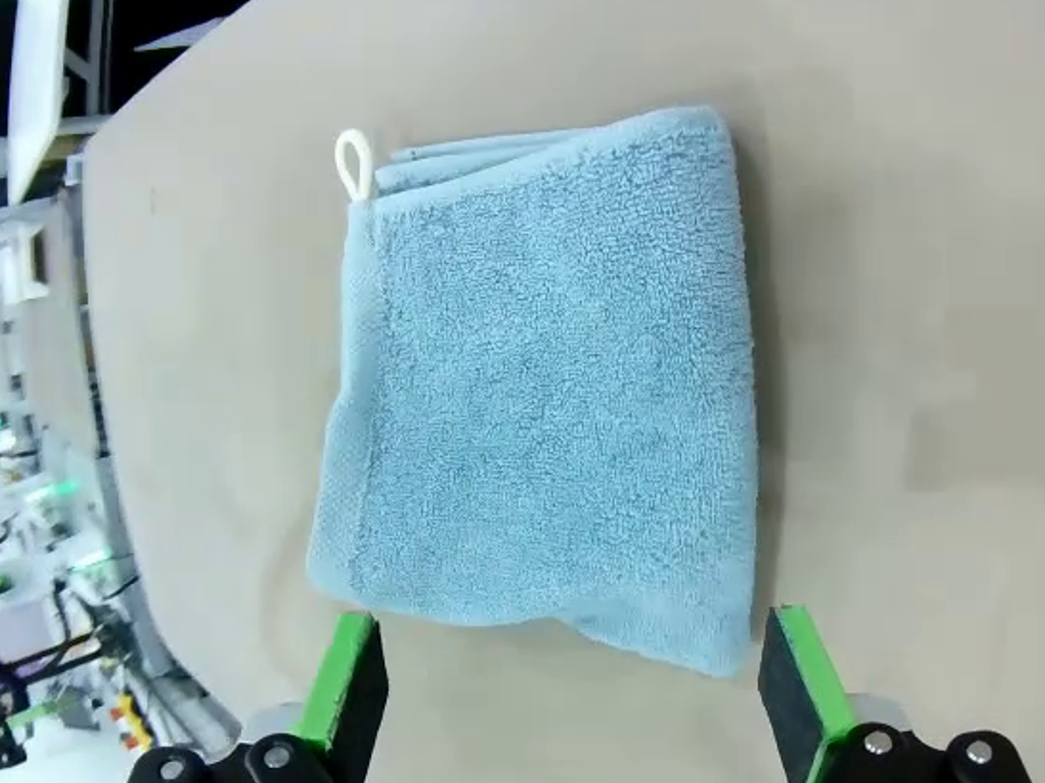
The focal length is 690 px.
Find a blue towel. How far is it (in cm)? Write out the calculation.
Position in the image: (540, 454)
Edge pixels: (528, 620), (550, 134)
Size in pixels = √((550 − 528)² + (620 − 134)²) = 486 px
True size ≈ 17.6 cm
Distance = focal length × true size ÷ size in pixels = 690 × 17.6 ÷ 486 = 25.0 cm
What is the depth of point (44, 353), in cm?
163.5
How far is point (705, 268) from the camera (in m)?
0.188
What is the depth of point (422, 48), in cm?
25.4
